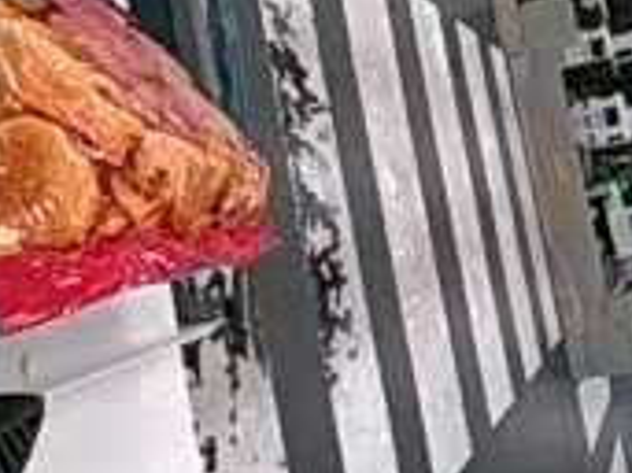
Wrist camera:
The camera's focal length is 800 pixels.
Is point x=404, y=404 in excess of 200 centimetres from the lens? Reply YES or NO. Answer: YES
In terms of depth, which comes first from the camera: point x=242, y=437 or point x=105, y=386? Answer: I'd say point x=105, y=386.
Measure point x=105, y=386 to point x=64, y=386, straight line. Answer: My estimate is 7 centimetres.
Point x=519, y=253 and point x=64, y=386: which of them is farther from the lens? Answer: Point x=519, y=253 is farther.
Say the depth of point x=408, y=408. Answer: I'd say 300 centimetres.
